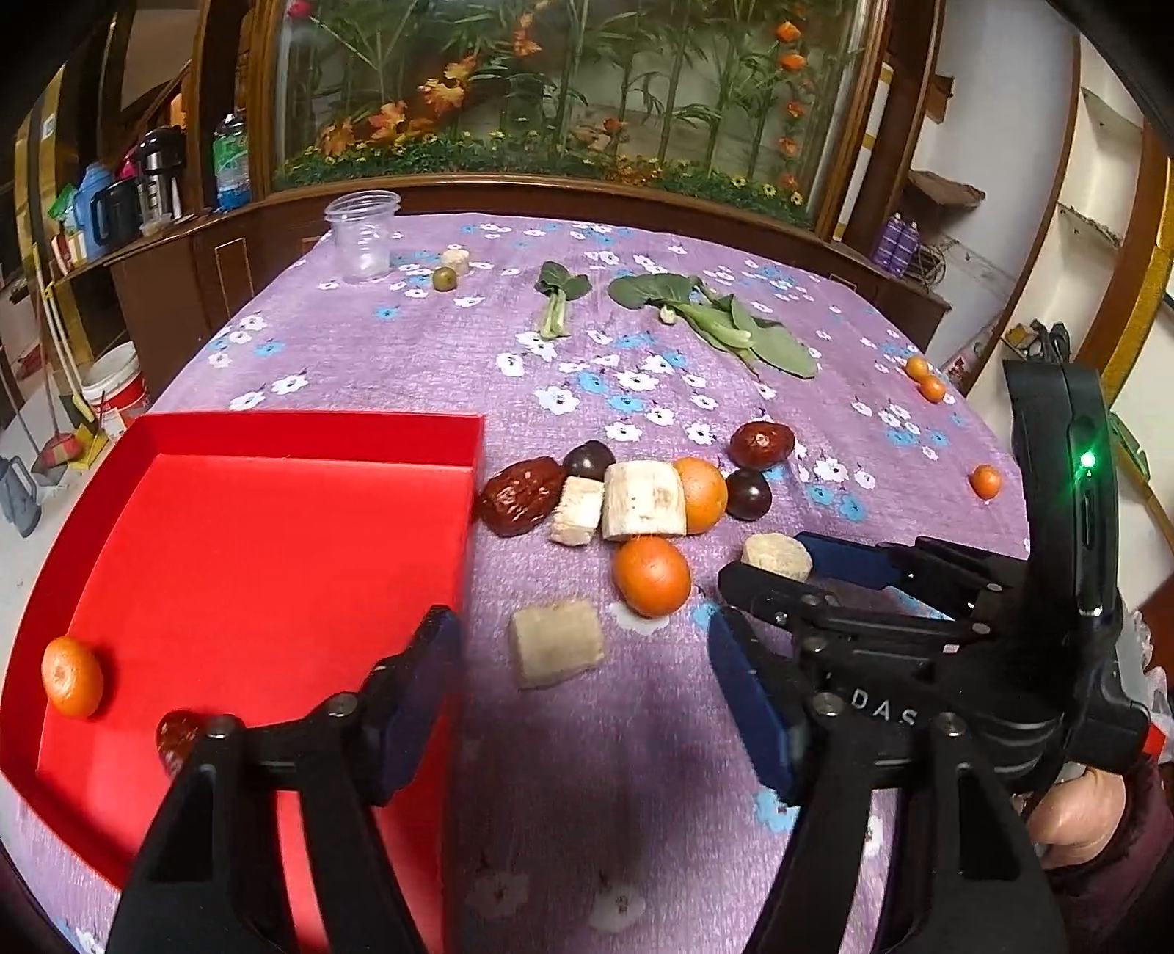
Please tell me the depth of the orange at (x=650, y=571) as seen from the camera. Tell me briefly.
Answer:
It's about 166 millimeters away.
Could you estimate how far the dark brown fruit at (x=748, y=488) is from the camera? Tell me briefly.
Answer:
Roughly 223 millimeters from the viewpoint.
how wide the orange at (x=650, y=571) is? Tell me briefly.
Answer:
Just about 28 millimeters.
